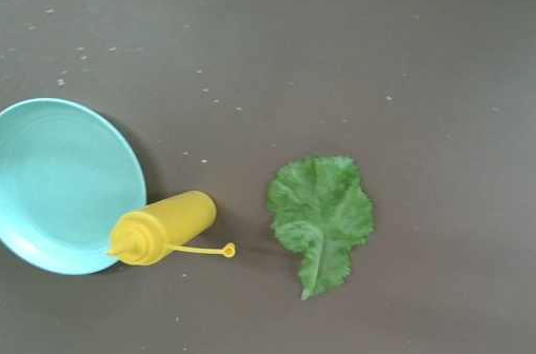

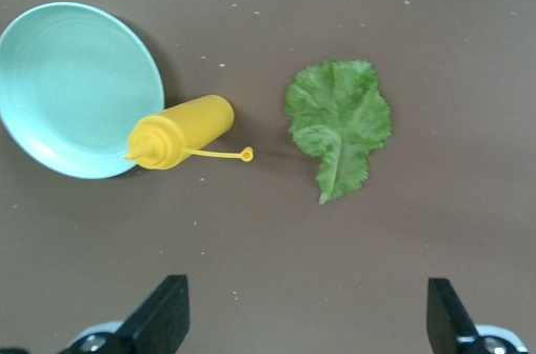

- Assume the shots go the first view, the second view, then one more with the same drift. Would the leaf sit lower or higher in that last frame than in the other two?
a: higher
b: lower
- a: higher
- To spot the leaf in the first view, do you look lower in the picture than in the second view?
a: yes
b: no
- a: yes
